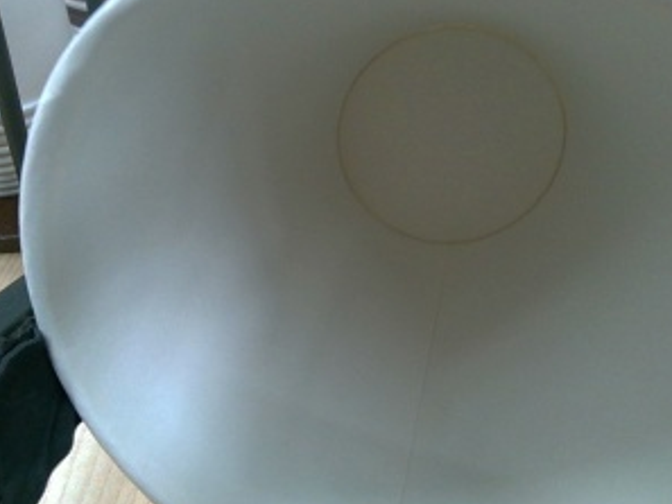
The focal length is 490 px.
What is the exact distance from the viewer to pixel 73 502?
0.160m

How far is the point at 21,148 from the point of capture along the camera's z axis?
158 mm

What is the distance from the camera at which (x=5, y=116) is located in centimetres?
14.5

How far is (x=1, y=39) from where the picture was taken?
0.125 m
